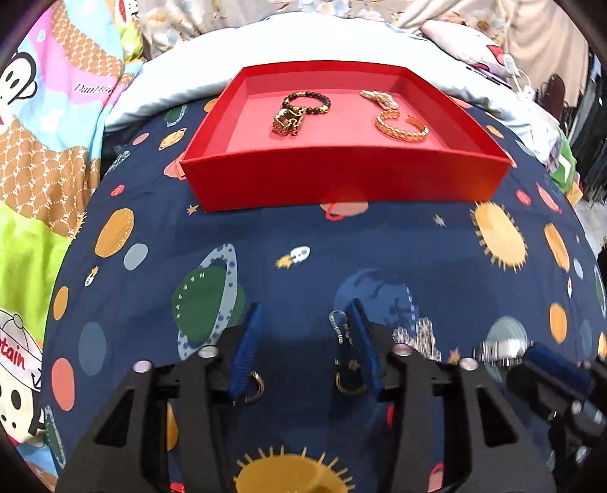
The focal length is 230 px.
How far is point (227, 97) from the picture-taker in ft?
0.65

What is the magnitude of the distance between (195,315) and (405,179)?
0.519ft

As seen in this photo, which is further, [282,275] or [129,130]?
[129,130]

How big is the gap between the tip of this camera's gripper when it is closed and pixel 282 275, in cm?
2.2

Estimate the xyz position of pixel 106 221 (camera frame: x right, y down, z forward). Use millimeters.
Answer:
(-197, -25, 171)

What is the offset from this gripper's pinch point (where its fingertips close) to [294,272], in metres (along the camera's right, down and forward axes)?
(-0.005, -0.019, 0.006)

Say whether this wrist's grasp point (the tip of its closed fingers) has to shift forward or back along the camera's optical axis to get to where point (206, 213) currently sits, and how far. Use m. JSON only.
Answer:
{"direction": "forward", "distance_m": 0.034}

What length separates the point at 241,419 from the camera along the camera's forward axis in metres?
0.09

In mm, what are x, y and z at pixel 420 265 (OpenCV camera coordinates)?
(74, 12, 135)

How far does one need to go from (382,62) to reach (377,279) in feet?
1.31

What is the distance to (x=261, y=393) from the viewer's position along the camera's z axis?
101 mm

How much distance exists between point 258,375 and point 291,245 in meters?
0.08

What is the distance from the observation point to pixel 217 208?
0.517 ft

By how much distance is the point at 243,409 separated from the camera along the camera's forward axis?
3.80 inches

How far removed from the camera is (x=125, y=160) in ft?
0.76

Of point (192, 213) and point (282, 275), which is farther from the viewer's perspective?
point (192, 213)

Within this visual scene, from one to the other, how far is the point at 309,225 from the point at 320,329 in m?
0.07

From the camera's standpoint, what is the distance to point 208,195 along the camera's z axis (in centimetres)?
14.6

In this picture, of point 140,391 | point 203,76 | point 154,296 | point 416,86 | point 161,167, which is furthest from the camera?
point 203,76

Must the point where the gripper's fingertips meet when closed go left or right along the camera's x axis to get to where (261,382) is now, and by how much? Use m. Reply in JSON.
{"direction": "left", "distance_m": 0.021}

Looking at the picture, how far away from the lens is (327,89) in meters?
0.28

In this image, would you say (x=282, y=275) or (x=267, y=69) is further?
(x=267, y=69)

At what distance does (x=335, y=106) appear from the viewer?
251 mm

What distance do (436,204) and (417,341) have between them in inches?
4.10

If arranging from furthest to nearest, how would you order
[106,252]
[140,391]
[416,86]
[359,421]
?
[416,86] → [106,252] → [359,421] → [140,391]

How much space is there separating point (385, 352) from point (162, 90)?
435 mm

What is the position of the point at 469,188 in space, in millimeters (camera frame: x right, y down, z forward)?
(130, -45, 145)
